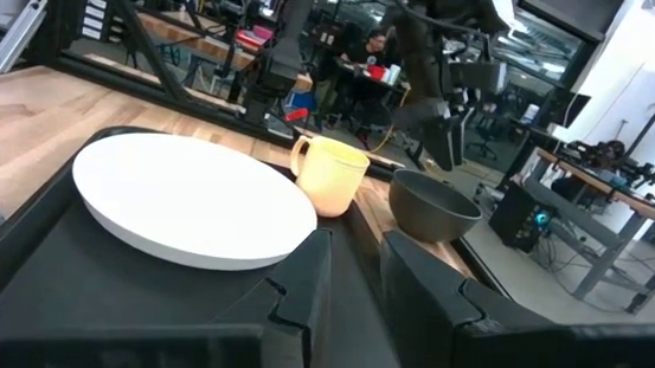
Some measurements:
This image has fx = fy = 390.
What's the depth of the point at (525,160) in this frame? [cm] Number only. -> 358.7
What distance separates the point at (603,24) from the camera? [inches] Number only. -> 164.4
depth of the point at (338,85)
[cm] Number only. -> 377.2
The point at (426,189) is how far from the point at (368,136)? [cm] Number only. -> 346.7
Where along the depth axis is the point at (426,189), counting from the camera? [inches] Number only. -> 25.4
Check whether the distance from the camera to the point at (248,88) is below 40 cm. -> No.
